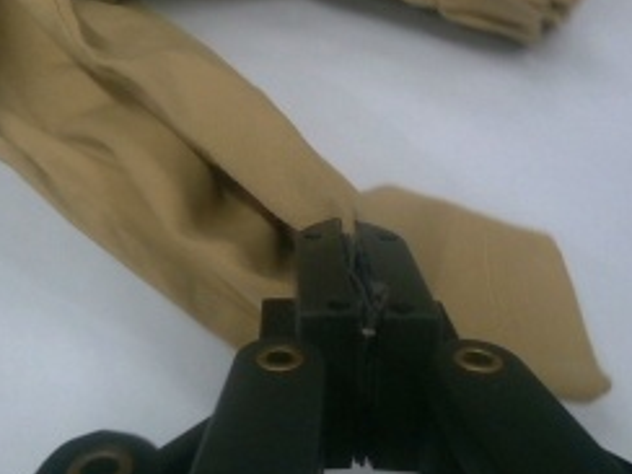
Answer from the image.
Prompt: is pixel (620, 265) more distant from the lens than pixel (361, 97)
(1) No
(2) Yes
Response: (1)

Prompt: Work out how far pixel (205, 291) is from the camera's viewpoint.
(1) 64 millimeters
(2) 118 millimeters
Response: (2)

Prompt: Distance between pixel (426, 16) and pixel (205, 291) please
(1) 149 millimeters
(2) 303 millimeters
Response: (1)

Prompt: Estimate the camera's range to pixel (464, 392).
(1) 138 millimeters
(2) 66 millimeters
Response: (2)

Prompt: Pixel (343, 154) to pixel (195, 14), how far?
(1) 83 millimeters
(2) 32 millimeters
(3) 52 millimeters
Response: (1)

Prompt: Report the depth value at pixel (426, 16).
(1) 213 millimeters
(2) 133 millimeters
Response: (1)

